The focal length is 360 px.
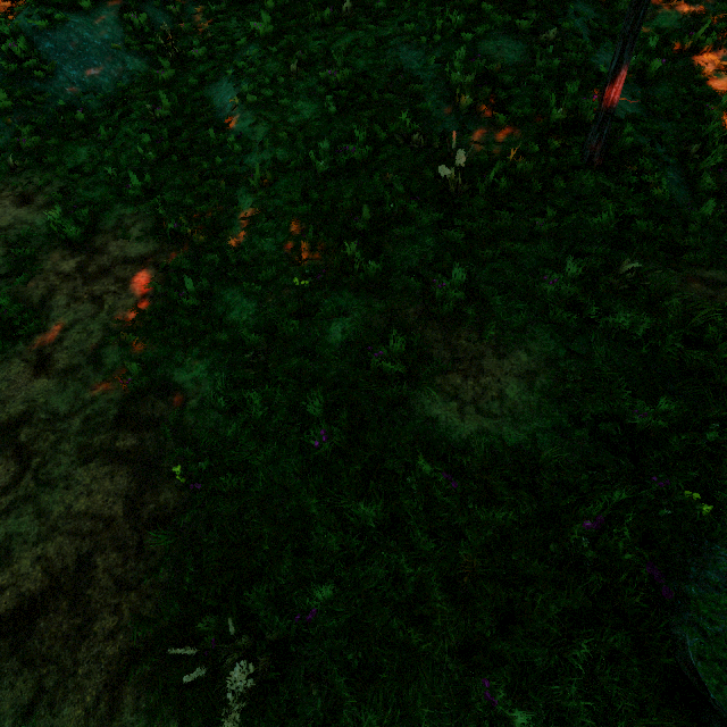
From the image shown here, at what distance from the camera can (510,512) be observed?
2924 millimetres

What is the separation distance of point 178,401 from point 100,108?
8.71 m

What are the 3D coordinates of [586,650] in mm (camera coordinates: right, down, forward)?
(1535, 1973, 2500)

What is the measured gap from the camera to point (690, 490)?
2.91 m

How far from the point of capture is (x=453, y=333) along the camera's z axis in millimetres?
4023

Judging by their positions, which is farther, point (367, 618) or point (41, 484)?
point (41, 484)

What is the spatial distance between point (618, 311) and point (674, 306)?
1.53 feet

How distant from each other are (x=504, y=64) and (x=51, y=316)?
27.1ft

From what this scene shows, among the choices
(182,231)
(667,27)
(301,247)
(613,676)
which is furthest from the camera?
(667,27)

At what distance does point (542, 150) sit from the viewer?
5344 millimetres

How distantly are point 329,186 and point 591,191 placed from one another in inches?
140

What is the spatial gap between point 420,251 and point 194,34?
990 centimetres

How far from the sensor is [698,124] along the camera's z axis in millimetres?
6242

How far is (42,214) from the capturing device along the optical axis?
663cm

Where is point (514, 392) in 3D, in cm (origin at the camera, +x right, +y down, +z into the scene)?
(147, 28, 354)

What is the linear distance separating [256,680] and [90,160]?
9.44m

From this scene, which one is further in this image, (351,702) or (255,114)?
(255,114)

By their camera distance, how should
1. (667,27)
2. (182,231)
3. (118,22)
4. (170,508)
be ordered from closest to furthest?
(170,508) < (182,231) < (667,27) < (118,22)

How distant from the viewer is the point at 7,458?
160 inches

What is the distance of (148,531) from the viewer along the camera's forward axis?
3.61 meters

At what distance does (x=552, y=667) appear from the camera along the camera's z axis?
2521 mm

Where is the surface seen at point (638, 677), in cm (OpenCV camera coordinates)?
(181, 207, 239)

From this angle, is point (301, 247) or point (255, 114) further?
point (255, 114)
